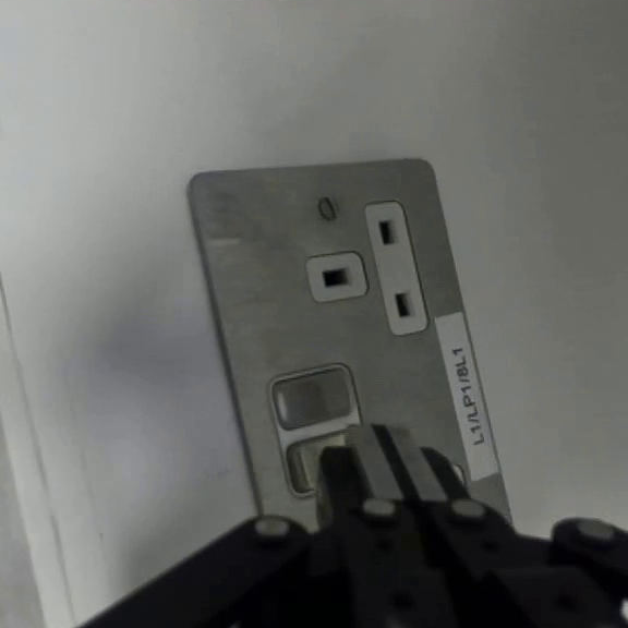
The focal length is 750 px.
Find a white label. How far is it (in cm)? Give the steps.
Position in the image: (459, 364)
Edge pixels: (449, 314), (485, 477)
Size in the image = sqrt((485 - 449)^2 + (477 - 314)^2) = 167 px
Physical size ≈ 5.2 cm
Depth = focal length * physical size / size in the image = 750 * 5.2 / 167 = 23.4 cm
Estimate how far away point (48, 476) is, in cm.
17.2
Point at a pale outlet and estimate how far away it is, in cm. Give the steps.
Position in the image: (397, 272)
Edge pixels: (381, 203), (410, 332)
Size in the image = sqrt((410 - 381)^2 + (332 - 203)^2) = 132 px
Physical size ≈ 4.0 cm
Depth = focal length * physical size / size in the image = 750 * 4.0 / 132 = 22.7 cm
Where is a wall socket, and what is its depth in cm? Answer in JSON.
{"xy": [318, 236], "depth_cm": 21.3}
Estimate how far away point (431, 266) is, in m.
0.231
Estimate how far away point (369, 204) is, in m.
0.222
